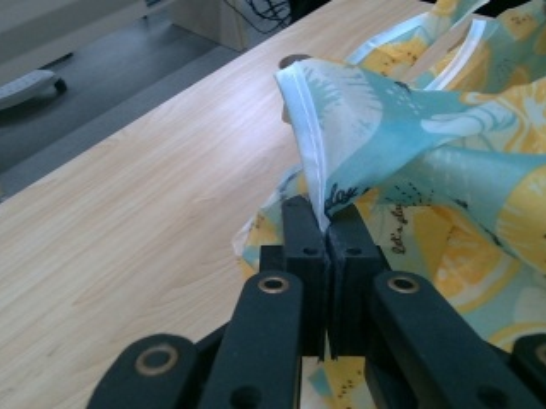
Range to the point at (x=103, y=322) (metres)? 0.306 metres.
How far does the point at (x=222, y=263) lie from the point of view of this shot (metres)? 0.327 metres.
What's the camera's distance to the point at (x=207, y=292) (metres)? 0.311 metres.
